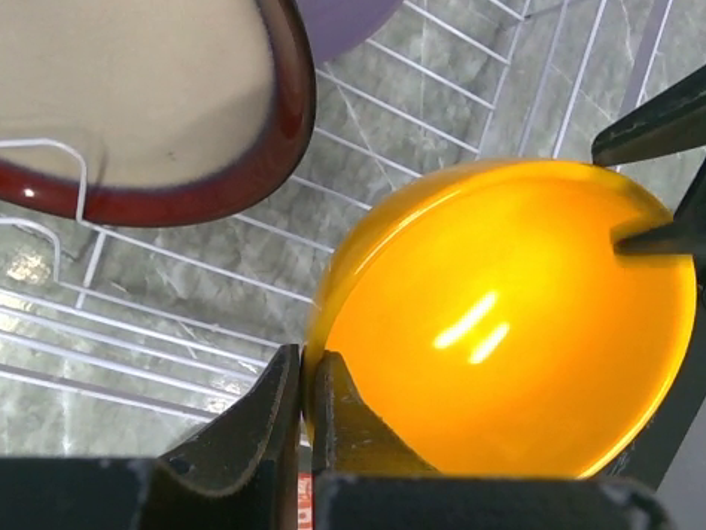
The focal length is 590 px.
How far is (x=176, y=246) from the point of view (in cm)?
32.0

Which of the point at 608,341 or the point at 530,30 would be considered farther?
the point at 530,30

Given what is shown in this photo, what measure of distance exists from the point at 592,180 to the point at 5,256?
0.276m

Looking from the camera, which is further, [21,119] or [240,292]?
[240,292]

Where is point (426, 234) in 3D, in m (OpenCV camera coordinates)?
(0.022, -0.009, 0.175)

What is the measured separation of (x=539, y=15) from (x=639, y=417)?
0.317 metres

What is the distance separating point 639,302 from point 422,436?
0.253 feet

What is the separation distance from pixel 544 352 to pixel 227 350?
19.8cm

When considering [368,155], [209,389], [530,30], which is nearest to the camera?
[209,389]

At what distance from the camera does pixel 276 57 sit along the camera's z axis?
0.626ft

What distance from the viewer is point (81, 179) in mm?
264

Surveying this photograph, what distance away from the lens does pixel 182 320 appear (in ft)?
1.058

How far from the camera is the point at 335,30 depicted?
25.2 centimetres

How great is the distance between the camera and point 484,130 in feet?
1.281

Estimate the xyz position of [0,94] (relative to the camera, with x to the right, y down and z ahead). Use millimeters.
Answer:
(-137, -67, 225)

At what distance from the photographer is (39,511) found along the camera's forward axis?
31 mm

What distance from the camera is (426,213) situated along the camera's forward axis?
131 mm

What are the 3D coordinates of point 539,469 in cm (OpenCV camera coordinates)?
(5.9, 6.5, 18.2)

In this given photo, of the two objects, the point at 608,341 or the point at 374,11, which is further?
the point at 374,11

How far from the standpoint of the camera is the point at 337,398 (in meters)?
0.106

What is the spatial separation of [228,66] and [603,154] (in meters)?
0.132

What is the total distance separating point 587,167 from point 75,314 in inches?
10.40

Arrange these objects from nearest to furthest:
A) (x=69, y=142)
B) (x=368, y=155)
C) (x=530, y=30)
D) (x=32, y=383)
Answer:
(x=69, y=142) < (x=32, y=383) < (x=368, y=155) < (x=530, y=30)
